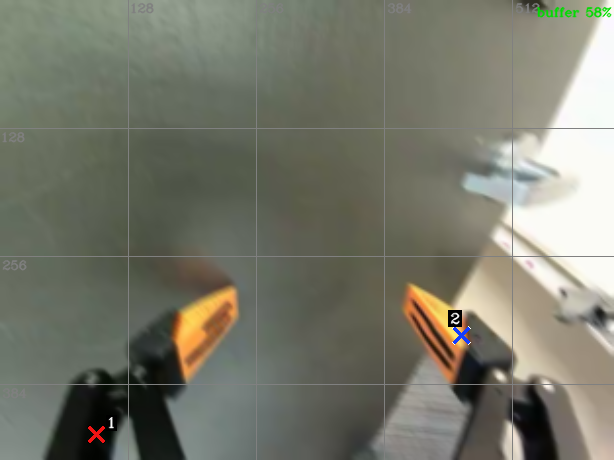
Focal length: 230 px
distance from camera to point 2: 12 cm
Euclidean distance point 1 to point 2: 17 cm
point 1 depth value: 9 cm
